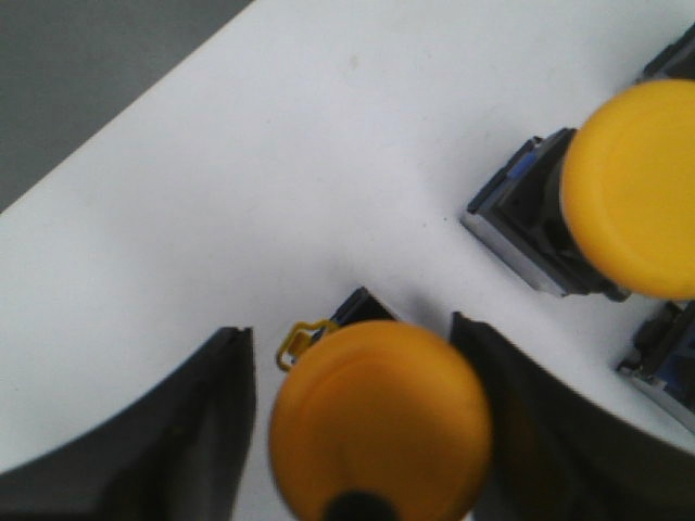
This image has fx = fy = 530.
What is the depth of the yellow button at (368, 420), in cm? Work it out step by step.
Physical span ≈ 3.7 cm
Edge pixels: (270, 420), (490, 420)
Span in the image = 490 − 270 = 220 px
Distance = focal length × physical span ÷ span in the image = 530 × 3.7 ÷ 220 = 8.9 cm
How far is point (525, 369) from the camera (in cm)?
9.5
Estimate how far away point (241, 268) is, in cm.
16.4
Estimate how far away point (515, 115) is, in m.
0.169
